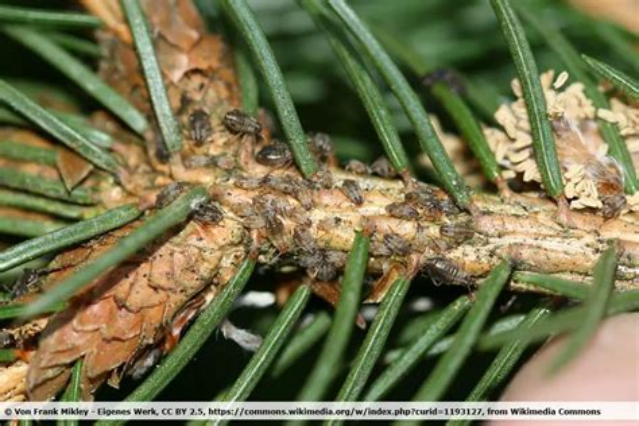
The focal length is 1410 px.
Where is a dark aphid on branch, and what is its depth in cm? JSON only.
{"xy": [290, 188], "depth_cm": 9.6}
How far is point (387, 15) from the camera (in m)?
0.13
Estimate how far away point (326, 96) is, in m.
0.12
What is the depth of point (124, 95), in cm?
10.7
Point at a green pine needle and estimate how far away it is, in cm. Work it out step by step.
Pixel: (120, 250)
Edge pixels: (24, 316), (205, 190)
Apparent span = sqrt((205 - 24)**2 + (316 - 190)**2) = 221 px
Real span ~ 1.2 cm
Distance = focal length * real span / apparent span = 1410 * 1.2 / 221 = 7.7 cm
